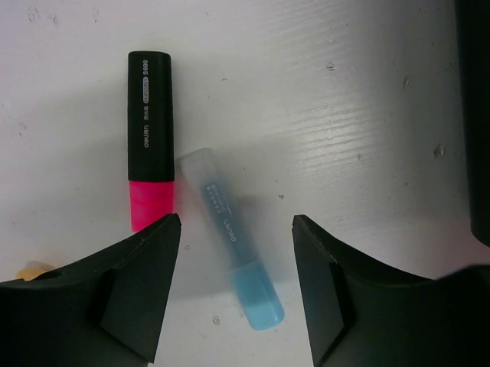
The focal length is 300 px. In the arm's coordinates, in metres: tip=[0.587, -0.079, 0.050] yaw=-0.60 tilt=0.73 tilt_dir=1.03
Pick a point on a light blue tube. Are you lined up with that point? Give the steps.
Light blue tube: at (257, 296)
Going straight down, the gripper lands at: (240, 205)
Error right in the picture: about 0.011 m
Error up in the picture: about -0.055 m
Picture right, in the arm's axes = (cos(yaw), sin(yaw)) = (cos(-0.60), sin(-0.60)) = (0.825, -0.565)
Picture up, in the arm's axes = (-sin(yaw), cos(yaw)) = (0.565, 0.825)
Move = error right * picture right + error up * picture up = 0.011 * (0.825, -0.565) + (-0.055) * (0.565, 0.825) = (-0.022, -0.052) m
Target = tip + move = (0.587, -0.079) + (-0.022, -0.052) = (0.565, -0.131) m
Distance to move = sqrt((-0.022)^2 + (-0.052)^2) = 0.056 m
Lined up (within 0.02 m)? 0.056 >= 0.02, so no
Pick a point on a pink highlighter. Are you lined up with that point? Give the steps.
Pink highlighter: at (150, 115)
Going straight down, the gripper lands at: (240, 205)
Error right in the picture: about -0.049 m
Error up in the picture: about 0.054 m
Picture right, in the arm's axes = (cos(yaw), sin(yaw)) = (cos(-0.60), sin(-0.60)) = (0.825, -0.565)
Picture up, in the arm's axes = (-sin(yaw), cos(yaw)) = (0.565, 0.825)
Move = error right * picture right + error up * picture up = -0.049 * (0.825, -0.565) + 0.054 * (0.565, 0.825) = (-0.010, 0.072) m
Target = tip + move = (0.587, -0.079) + (-0.010, 0.072) = (0.577, -0.007) m
Distance to move = sqrt((-0.010)^2 + 0.072^2) = 0.073 m
Lined up (within 0.02 m)? 0.073 >= 0.02, so no
